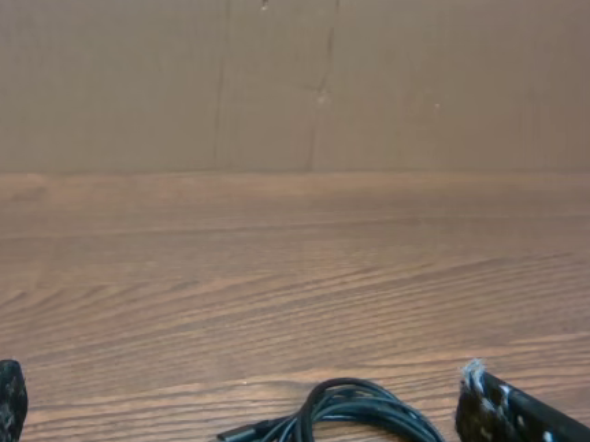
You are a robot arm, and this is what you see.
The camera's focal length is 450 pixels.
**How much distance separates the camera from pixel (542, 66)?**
It's about 0.753 m away.

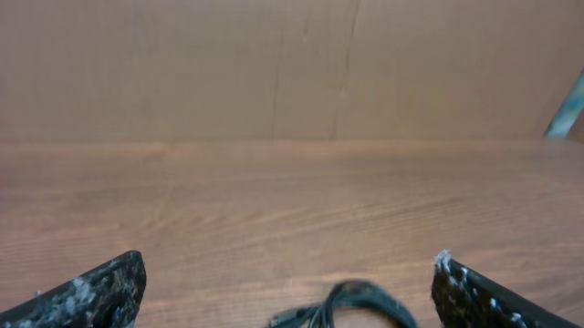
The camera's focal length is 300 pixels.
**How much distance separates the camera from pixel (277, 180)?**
It's about 0.514 m away.

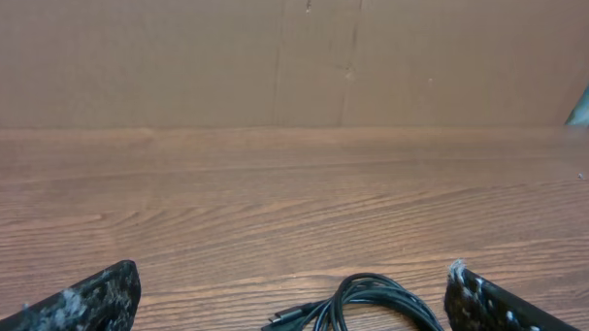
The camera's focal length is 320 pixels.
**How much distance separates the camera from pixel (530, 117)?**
It's about 0.816 m away.

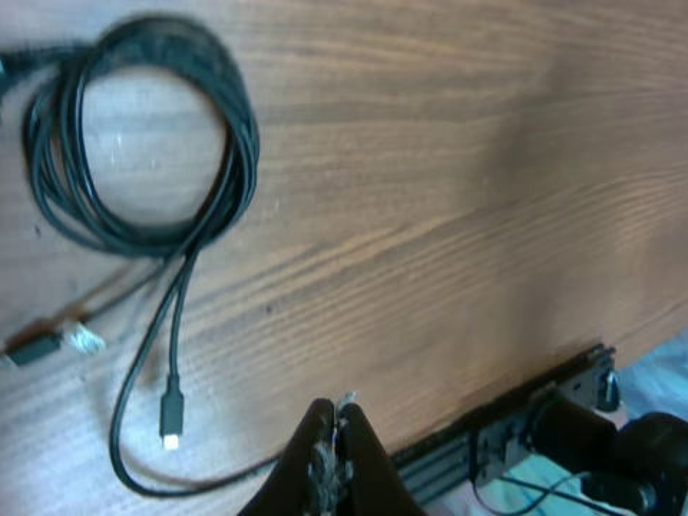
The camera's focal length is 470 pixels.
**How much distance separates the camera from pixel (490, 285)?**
It's about 0.436 m away.

